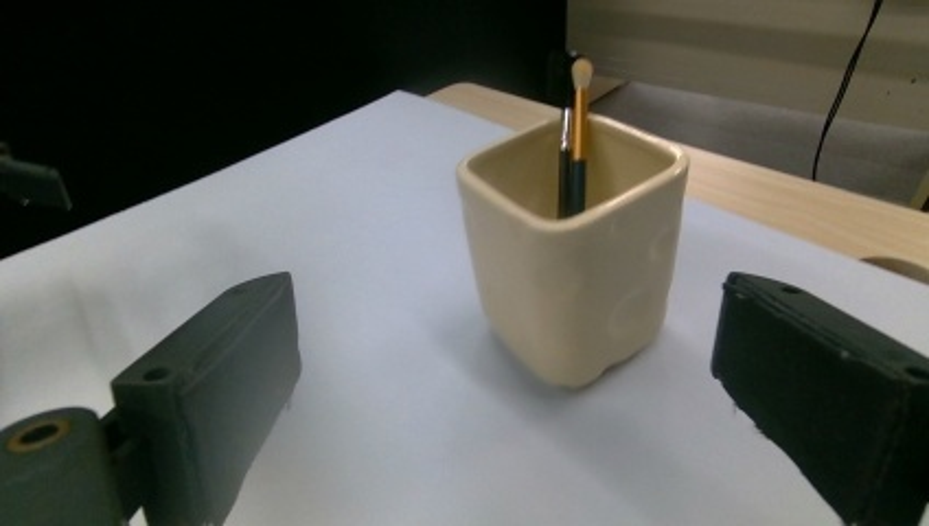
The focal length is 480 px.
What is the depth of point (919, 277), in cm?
29.5
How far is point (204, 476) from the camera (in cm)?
6.1
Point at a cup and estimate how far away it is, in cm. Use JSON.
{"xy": [572, 275], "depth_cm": 19.0}
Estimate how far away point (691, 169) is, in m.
0.42
